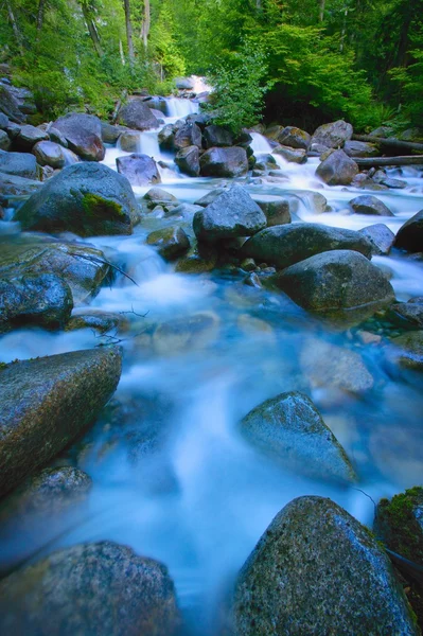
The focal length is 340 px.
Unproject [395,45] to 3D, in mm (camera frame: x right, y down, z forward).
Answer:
(10220, -15125, 18578)

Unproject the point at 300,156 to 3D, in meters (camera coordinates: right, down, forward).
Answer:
(3.49, -6.34, 13.14)

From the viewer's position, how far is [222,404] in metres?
3.06

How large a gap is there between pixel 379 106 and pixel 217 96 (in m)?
9.86

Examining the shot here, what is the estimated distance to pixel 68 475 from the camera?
1988 mm

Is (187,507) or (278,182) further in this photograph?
(278,182)

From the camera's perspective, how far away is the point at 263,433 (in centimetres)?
247

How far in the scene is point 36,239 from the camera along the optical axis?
5160 millimetres

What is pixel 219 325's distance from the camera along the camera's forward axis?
14.0ft

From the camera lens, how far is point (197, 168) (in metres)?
11.6

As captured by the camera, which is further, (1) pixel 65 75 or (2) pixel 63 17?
(2) pixel 63 17

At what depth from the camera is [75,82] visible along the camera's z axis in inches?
510

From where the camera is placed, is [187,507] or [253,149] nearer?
[187,507]

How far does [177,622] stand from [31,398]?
1.33m

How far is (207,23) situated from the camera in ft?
56.0

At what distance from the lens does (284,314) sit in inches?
173

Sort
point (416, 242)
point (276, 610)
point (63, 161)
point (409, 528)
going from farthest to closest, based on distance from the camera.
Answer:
point (63, 161)
point (416, 242)
point (409, 528)
point (276, 610)

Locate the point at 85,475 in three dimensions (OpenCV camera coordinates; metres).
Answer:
(-0.78, 0.98, 2.08)

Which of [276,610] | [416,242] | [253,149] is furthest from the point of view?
[253,149]

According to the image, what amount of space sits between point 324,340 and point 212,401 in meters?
1.58

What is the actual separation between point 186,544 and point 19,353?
221cm

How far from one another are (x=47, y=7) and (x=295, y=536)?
2285 centimetres

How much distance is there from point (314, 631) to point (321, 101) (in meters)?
19.2
